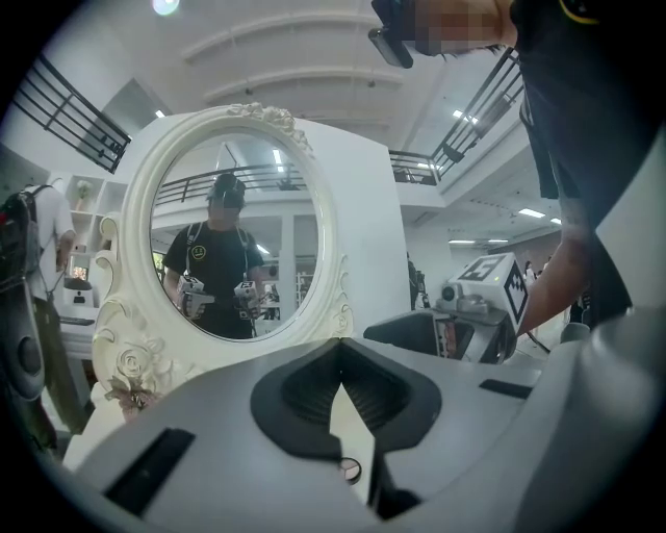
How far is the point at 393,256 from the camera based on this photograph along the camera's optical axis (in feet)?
2.87

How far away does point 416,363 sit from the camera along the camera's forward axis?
0.06 m

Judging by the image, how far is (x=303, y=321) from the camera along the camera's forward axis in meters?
0.39

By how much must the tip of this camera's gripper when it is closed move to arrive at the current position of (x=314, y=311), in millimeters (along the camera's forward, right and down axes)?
(304, -62, 74)

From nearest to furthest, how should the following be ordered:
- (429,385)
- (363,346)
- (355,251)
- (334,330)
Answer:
(429,385)
(363,346)
(334,330)
(355,251)

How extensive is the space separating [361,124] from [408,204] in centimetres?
224.8

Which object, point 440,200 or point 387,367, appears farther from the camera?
point 440,200

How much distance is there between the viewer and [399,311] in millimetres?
846

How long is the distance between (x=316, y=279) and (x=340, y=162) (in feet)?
2.64

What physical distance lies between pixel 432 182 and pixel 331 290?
4028mm

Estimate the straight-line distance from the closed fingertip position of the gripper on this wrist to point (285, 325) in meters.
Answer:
0.33

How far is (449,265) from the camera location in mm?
3888

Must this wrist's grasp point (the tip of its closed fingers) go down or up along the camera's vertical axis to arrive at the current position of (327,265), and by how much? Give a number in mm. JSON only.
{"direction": "up", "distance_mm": 49}

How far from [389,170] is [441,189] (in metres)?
2.82

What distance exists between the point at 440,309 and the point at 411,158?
14.084 feet

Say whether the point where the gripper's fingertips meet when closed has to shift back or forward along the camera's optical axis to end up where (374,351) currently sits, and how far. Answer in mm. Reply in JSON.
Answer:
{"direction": "back", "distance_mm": 27}

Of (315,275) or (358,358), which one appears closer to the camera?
(358,358)

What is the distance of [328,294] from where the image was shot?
18.18 inches

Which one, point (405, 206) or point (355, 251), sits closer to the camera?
point (355, 251)

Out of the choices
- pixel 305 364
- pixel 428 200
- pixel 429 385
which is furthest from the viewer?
pixel 428 200

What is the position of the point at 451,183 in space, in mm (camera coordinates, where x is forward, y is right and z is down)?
(2499, 2309, -1612)

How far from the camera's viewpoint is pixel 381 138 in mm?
3033

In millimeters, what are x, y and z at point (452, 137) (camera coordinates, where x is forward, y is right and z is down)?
(2376, 2554, -2768)

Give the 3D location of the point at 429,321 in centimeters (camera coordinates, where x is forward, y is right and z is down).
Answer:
(17.2, 11.7, 7.0)

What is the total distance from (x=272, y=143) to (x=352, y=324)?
0.67 metres

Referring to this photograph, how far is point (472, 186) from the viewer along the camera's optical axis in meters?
2.05

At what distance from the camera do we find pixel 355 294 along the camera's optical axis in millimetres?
781
